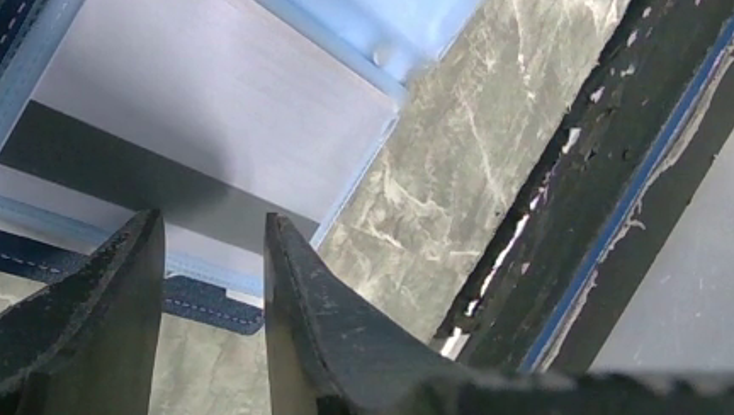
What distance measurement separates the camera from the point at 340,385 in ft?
0.23

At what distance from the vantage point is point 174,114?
139 millimetres

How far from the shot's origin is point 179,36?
132mm

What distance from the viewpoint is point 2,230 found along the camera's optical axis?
0.420 feet

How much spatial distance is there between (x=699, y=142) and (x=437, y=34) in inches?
7.91

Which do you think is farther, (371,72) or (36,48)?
(371,72)

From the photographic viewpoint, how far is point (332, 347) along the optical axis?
82 millimetres

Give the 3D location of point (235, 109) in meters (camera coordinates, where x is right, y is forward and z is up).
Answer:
(-0.027, 0.149, 0.020)

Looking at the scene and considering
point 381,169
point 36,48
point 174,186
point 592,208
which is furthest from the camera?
point 592,208

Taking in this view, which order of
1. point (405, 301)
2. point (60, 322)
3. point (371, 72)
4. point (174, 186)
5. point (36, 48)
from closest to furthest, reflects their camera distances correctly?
point (60, 322) < point (36, 48) < point (174, 186) < point (371, 72) < point (405, 301)

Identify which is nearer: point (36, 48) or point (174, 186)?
point (36, 48)

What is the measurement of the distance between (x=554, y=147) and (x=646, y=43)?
0.05 metres

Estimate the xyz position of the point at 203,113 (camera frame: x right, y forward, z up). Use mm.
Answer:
(-33, 144, 19)

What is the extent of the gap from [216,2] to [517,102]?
130 mm

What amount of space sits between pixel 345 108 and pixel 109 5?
0.07m

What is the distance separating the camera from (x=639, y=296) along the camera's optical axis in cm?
37.0

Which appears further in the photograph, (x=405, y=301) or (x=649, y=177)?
(x=649, y=177)

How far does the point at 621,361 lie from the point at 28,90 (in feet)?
1.12

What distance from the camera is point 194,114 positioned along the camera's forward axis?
14.2 centimetres

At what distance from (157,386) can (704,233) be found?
0.30m

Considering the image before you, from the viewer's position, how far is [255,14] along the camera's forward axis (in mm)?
142

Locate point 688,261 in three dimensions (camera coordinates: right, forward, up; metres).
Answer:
(0.156, 0.395, -0.025)

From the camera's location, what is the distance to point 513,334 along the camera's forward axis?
1.007ft
